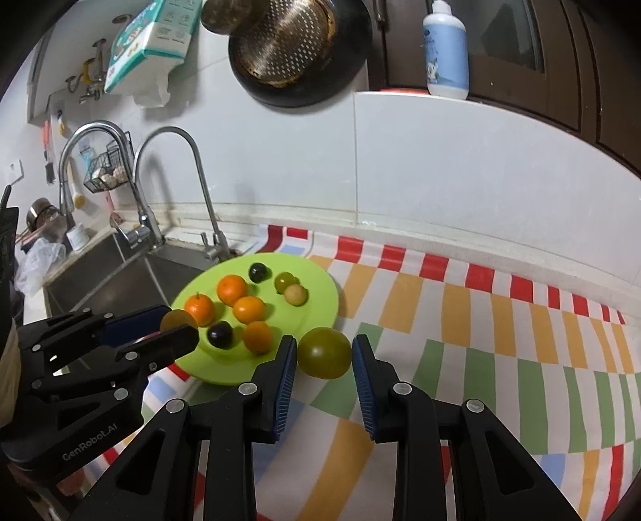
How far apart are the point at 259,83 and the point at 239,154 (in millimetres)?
152

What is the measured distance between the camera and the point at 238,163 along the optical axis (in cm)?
40.3

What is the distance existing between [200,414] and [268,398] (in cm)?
2.5

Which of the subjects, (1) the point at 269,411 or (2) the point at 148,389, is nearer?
(1) the point at 269,411

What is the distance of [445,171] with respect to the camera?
28.0cm

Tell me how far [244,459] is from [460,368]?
0.233m

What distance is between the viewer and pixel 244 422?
0.063 meters

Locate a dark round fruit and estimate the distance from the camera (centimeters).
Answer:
(219, 335), 23.6 centimeters

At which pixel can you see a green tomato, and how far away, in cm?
(325, 353), 11.7 cm

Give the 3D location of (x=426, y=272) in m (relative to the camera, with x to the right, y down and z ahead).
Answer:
(0.149, -0.005, 0.337)

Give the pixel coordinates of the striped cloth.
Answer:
(481, 321)

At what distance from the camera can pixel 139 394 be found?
0.264ft

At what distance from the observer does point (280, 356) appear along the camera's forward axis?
10.0cm

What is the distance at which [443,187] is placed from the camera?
294 mm

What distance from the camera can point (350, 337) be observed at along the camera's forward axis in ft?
0.850

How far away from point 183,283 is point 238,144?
26.8 centimetres

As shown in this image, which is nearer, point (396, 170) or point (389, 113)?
point (389, 113)

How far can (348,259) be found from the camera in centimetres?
38.0

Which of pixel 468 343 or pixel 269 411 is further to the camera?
pixel 468 343

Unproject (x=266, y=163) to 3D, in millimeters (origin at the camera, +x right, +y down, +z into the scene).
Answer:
(-99, -191, 383)
